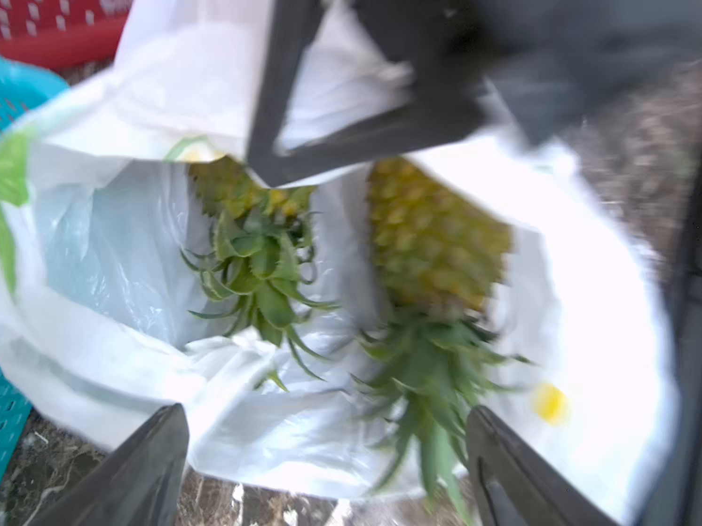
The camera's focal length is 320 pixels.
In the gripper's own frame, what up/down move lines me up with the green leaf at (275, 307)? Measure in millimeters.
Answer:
36 mm down
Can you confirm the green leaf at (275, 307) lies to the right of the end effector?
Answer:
nope
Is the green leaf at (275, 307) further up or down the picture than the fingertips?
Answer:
up
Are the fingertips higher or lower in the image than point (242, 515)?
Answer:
higher
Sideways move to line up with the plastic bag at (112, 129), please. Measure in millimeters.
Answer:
72 mm left
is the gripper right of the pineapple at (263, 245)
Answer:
yep
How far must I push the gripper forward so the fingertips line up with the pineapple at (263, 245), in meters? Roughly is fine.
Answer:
0.11 m
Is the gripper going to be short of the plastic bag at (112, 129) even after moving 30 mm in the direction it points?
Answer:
yep
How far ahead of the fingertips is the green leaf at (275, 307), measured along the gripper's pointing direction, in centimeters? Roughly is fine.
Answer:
10 cm
